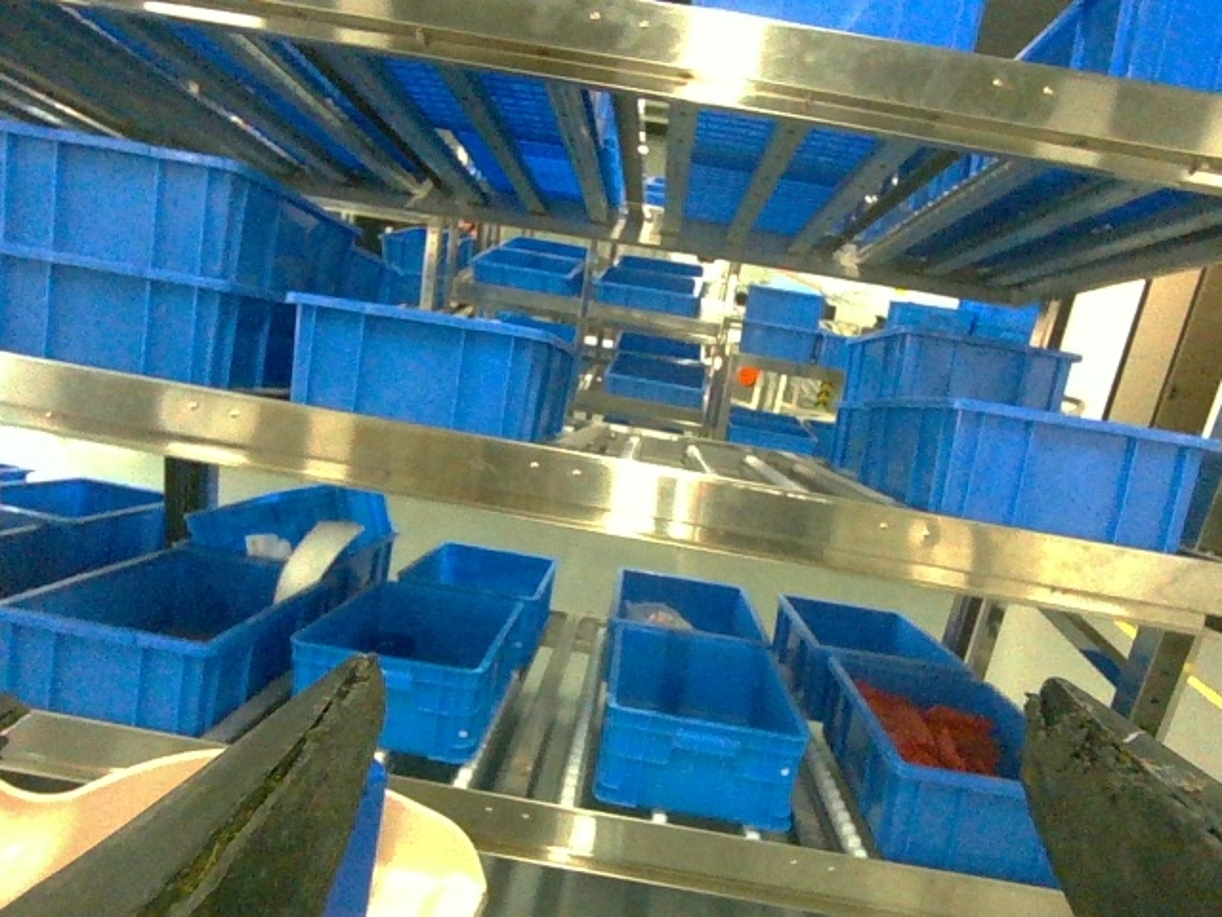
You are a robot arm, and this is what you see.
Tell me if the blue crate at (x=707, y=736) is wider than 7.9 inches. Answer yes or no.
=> Yes.
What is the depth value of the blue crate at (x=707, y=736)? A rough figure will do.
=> 123 centimetres.
